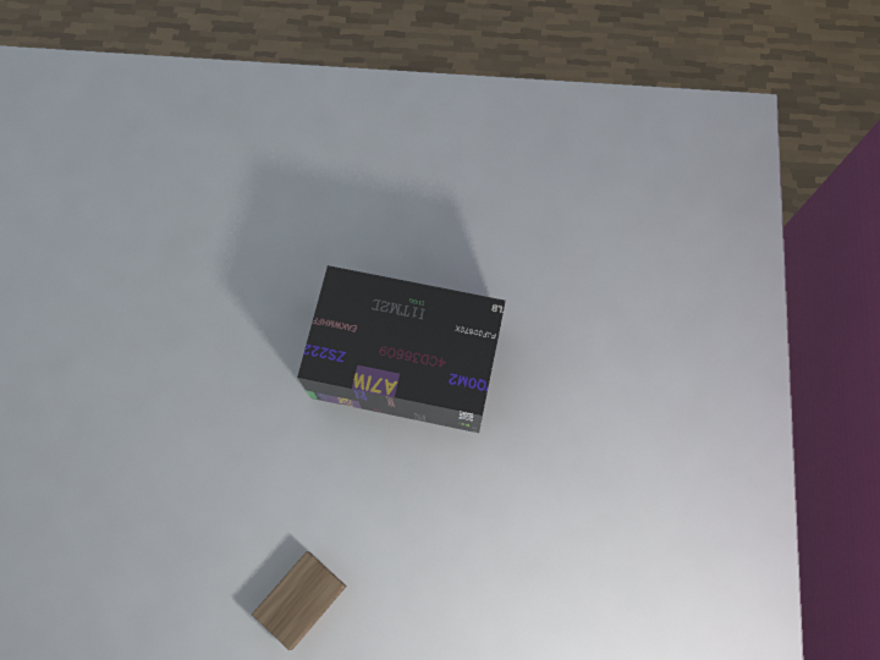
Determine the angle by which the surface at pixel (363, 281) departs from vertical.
approx. 90 deg
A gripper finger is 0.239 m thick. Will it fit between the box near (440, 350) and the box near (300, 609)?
no
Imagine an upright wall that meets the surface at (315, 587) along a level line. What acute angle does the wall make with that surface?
approx. 90 deg
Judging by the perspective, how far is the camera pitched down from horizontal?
approx. 72 deg
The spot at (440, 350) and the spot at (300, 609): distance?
approx. 0.259 m
